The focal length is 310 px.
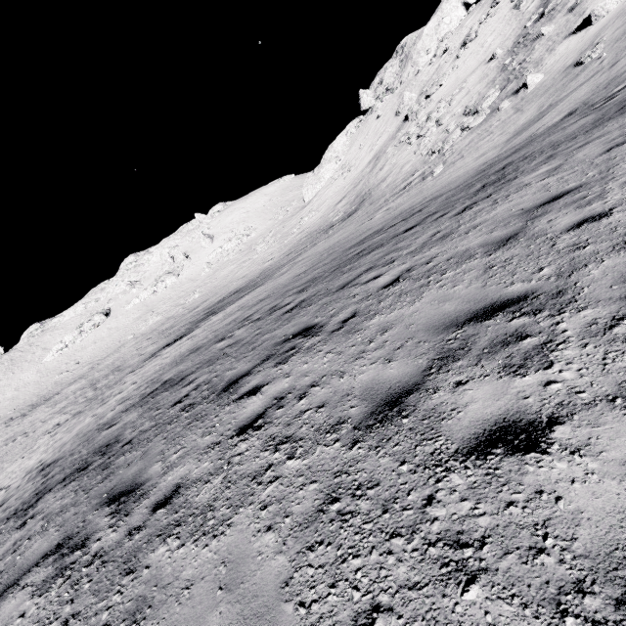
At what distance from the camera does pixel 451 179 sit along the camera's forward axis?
54.0ft

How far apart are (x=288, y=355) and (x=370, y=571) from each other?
14.3 ft

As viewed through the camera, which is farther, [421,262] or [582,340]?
[421,262]

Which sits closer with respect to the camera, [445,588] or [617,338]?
[445,588]

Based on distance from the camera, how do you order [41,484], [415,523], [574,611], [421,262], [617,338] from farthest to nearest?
[41,484], [421,262], [617,338], [415,523], [574,611]

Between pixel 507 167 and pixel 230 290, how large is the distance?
31.9 m

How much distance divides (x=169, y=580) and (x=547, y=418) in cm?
335

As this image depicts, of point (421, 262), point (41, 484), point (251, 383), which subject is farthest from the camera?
point (41, 484)

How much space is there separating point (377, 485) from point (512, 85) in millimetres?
28869

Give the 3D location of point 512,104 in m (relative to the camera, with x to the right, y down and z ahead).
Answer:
(12.60, -13.22, 19.81)

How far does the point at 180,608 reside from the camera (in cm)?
241

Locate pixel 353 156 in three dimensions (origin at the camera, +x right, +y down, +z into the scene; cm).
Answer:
(620, -2400, 4784)

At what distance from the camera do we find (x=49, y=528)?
17.2ft

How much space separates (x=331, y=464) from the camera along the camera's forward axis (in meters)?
2.92

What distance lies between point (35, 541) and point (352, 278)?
839 cm

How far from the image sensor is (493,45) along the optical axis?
27.8m

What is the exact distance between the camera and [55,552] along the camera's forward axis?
14.1 ft

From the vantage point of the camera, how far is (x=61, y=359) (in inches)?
2141

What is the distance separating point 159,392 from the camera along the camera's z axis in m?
10.0

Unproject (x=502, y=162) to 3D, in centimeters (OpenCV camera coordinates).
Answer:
(747, -592, 1235)

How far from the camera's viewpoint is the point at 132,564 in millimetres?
3182

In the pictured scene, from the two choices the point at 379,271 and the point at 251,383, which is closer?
the point at 251,383

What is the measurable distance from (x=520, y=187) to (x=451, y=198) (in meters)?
4.19
